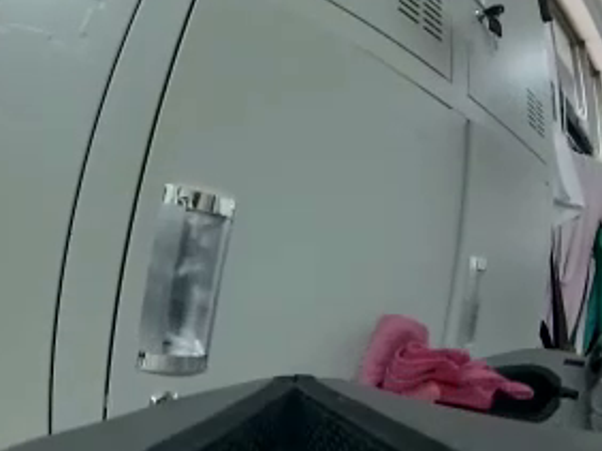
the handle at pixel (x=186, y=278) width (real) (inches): 1.7
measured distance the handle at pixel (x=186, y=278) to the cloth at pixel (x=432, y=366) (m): 0.157
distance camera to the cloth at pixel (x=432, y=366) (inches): 7.0
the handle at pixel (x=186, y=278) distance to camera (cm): 18.0
